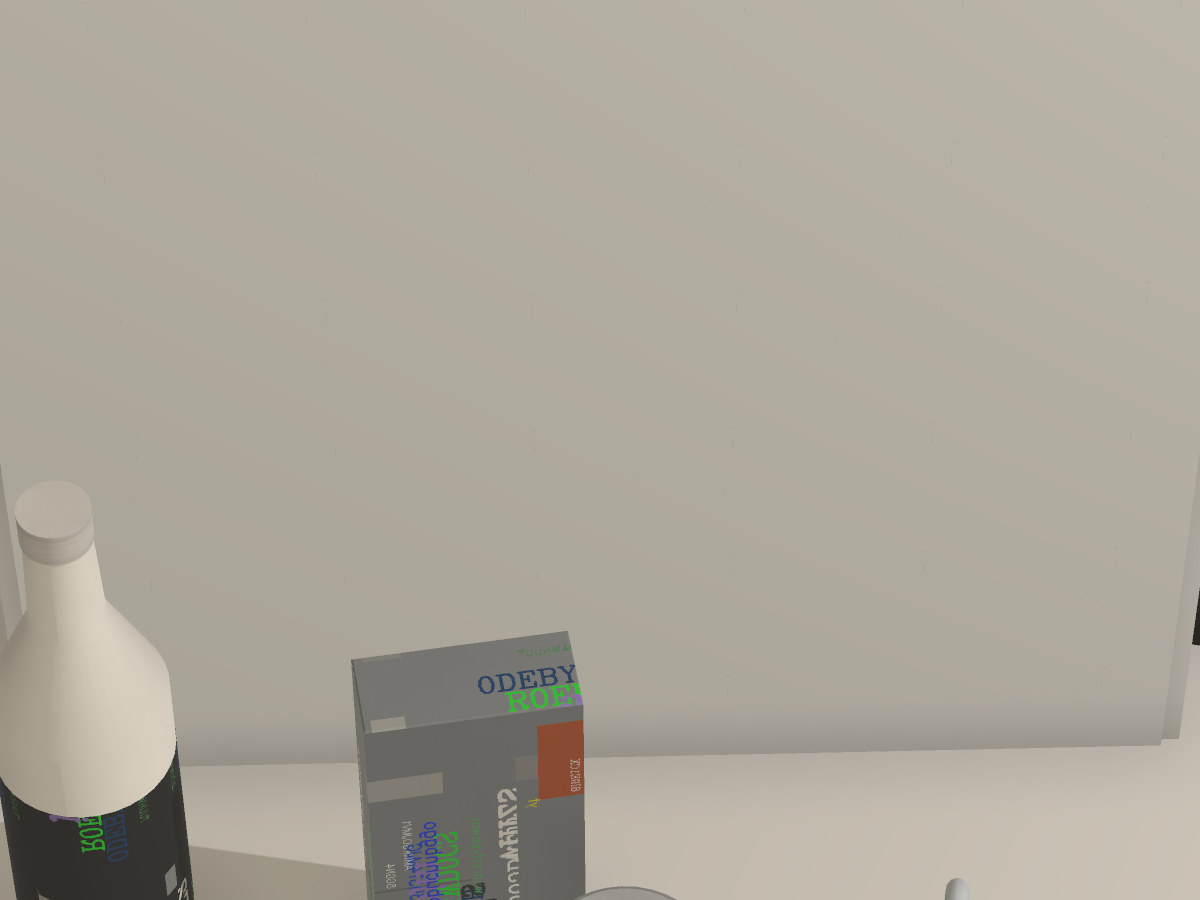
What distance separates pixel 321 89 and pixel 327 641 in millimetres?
340

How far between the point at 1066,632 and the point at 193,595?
0.385 meters

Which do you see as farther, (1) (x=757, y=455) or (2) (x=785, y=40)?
(1) (x=757, y=455)

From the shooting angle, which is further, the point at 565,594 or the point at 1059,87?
the point at 565,594

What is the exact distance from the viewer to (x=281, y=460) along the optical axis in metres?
2.064

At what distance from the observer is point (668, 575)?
2.127 m

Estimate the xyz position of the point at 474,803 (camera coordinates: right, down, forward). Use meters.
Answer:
(-0.052, 0.147, 2.041)

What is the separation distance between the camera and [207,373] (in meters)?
2.022

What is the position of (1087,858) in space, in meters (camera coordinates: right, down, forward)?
(0.218, 0.182, 2.184)

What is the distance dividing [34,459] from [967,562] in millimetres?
406

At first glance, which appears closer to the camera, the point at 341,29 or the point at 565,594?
the point at 341,29

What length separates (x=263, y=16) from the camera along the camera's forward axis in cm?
187.0

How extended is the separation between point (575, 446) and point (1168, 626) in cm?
29.1

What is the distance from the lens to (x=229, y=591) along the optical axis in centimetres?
212.8

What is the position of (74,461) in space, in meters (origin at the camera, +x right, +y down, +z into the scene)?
(-0.221, 0.005, 2.061)

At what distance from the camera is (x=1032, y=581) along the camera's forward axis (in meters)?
2.136

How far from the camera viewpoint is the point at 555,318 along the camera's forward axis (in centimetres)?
200.2

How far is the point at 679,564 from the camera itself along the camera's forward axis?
2122 millimetres

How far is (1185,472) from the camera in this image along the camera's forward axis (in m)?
2.084

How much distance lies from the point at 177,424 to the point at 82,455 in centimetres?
4.5

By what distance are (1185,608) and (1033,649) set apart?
7.0 cm
